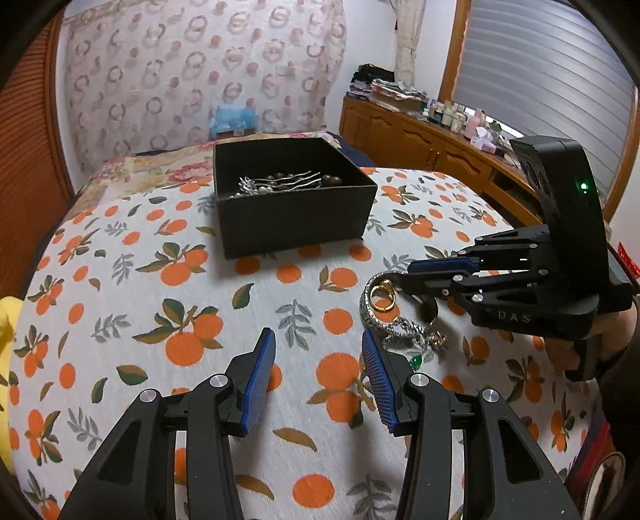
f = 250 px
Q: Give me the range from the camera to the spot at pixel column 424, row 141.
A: About 130.2 cm from the camera.
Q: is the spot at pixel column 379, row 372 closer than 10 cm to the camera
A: yes
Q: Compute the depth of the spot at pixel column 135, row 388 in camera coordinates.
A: Its depth is about 10.8 cm.
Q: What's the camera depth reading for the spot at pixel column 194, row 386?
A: Approximately 12.0 cm.
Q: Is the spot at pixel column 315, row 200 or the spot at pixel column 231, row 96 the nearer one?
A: The spot at pixel column 315, row 200 is nearer the lens.
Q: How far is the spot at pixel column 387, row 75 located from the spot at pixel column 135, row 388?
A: About 236.1 cm apart.
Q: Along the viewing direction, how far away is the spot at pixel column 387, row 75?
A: I'd estimate 154.2 cm.
